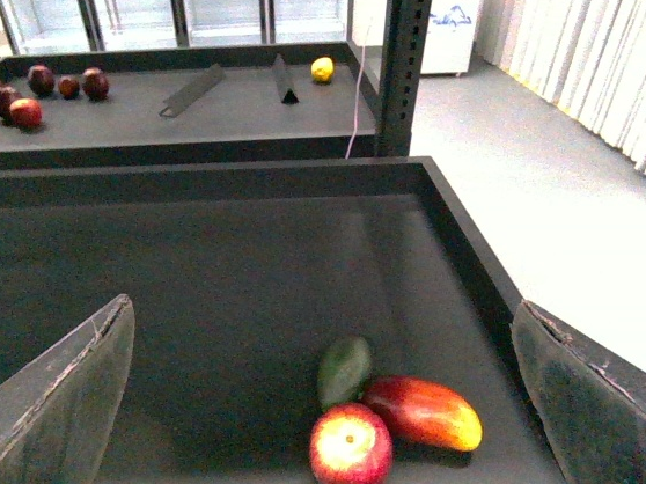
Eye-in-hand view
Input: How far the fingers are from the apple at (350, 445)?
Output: approx. 377 millimetres
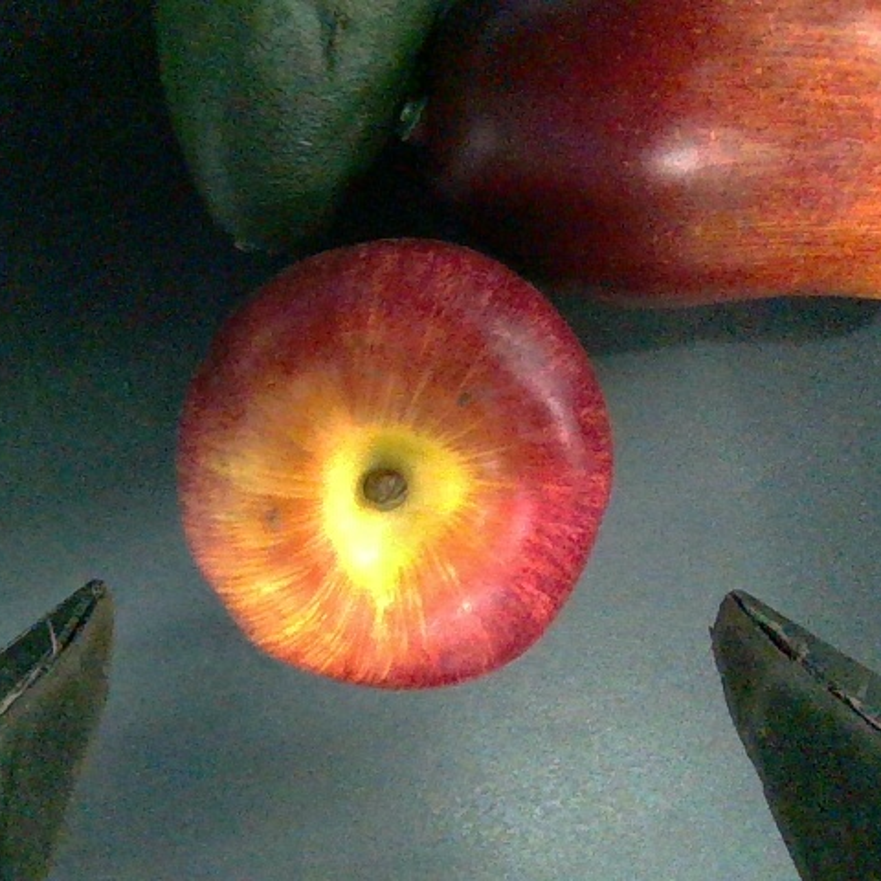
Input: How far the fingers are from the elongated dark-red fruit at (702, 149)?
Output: approx. 86 millimetres
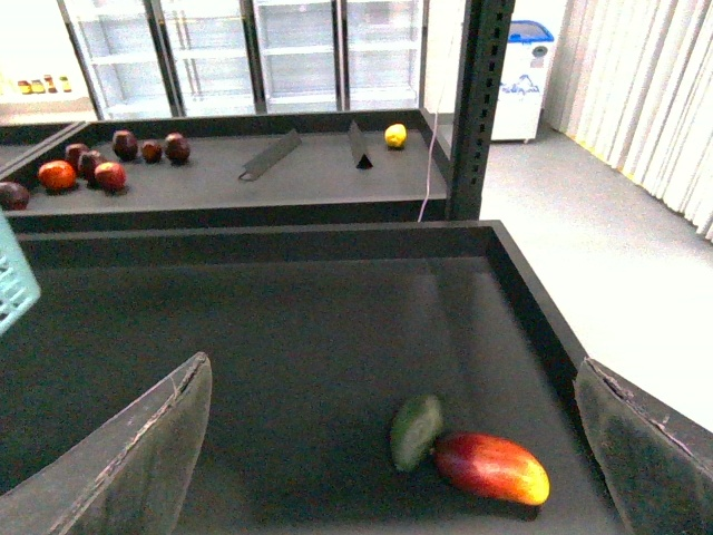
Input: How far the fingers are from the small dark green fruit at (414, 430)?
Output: approx. 438 millimetres
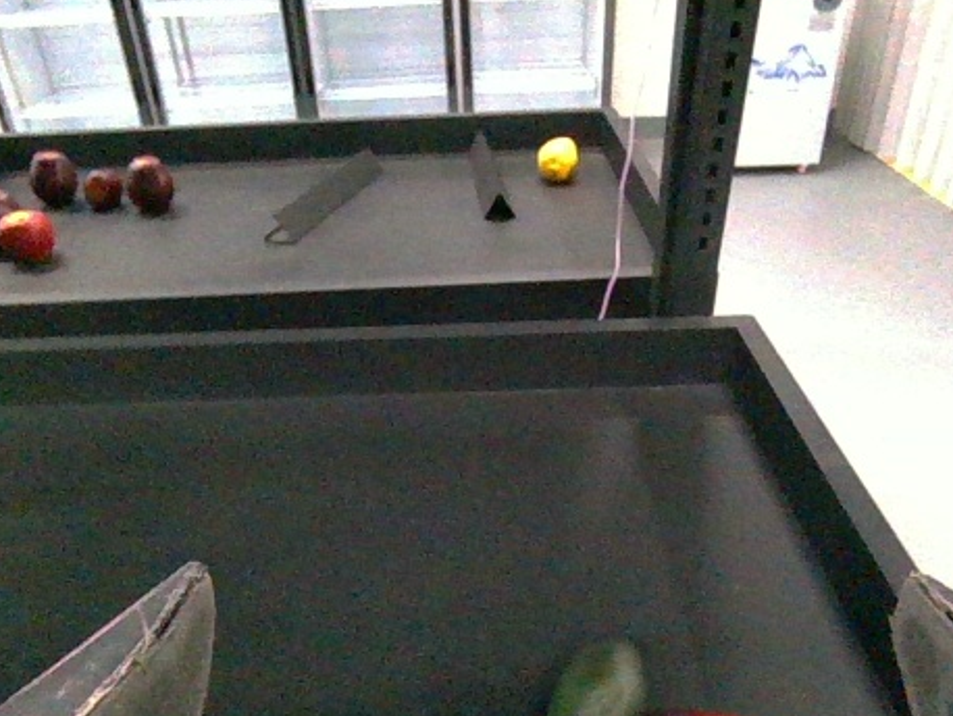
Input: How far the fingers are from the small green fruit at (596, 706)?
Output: approx. 439 millimetres
